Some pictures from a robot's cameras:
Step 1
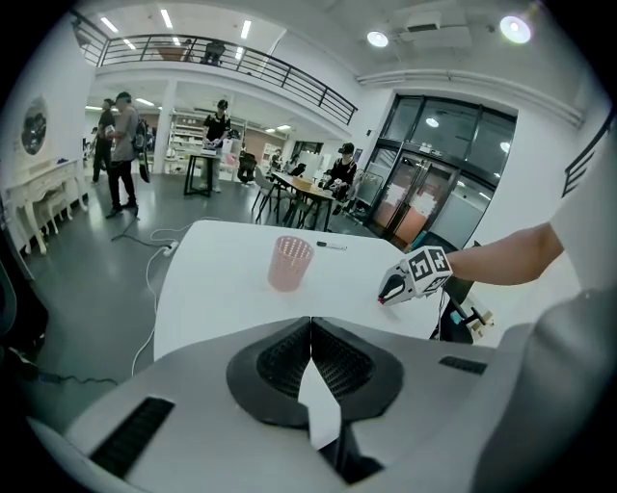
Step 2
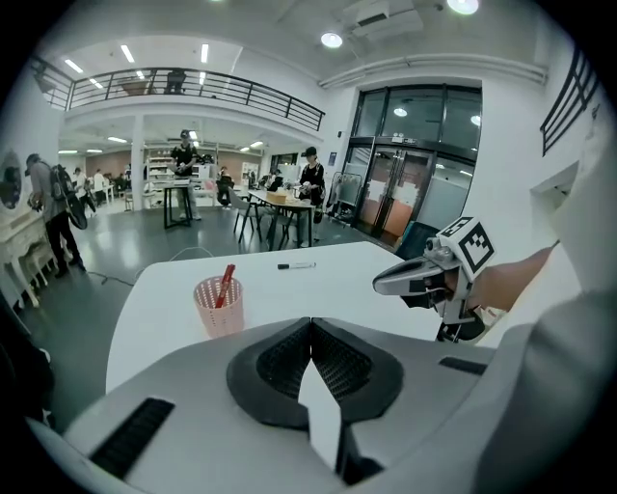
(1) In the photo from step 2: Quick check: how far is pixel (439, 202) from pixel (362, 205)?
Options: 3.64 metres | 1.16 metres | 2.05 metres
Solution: 2.05 metres
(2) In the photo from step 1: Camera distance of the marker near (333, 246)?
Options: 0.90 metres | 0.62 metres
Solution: 0.62 metres
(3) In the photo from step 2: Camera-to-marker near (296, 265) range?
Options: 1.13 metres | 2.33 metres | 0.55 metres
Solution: 0.55 metres
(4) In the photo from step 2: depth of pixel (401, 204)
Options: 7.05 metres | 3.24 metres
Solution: 3.24 metres
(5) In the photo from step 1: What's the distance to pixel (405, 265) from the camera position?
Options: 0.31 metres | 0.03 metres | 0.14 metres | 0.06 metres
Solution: 0.31 metres
